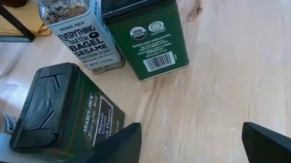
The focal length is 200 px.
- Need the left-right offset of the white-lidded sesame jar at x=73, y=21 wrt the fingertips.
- Left 93 mm
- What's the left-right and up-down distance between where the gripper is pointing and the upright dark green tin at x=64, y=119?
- Left 70 mm / up 7 mm
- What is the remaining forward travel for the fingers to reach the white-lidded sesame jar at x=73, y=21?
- 83 mm
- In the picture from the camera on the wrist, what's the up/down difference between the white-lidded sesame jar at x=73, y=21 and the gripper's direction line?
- Up 61 mm
